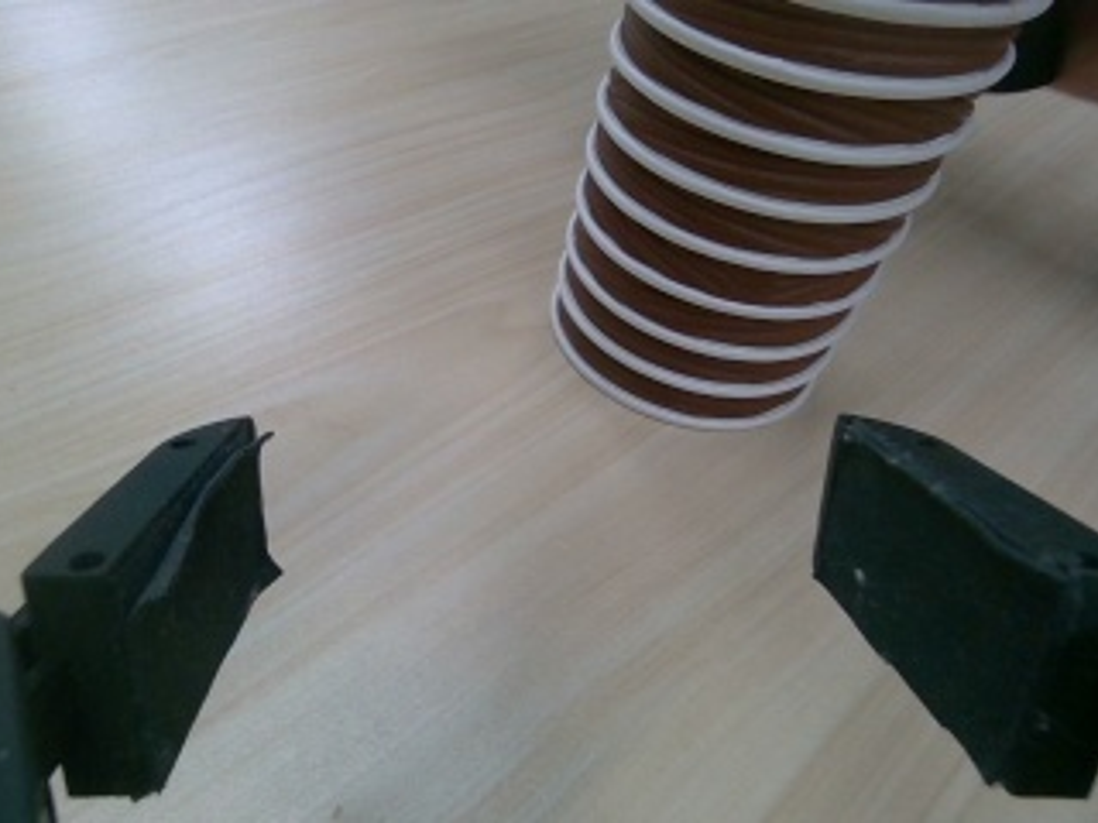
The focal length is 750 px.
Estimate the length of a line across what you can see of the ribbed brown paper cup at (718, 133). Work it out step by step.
True size ≈ 8.5 cm
Edges: (613, 70), (901, 243)
Apparent size = √((901 - 613)² + (243 - 70)²) = 336 px
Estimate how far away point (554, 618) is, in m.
0.178
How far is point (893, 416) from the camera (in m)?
0.235
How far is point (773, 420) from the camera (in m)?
0.225
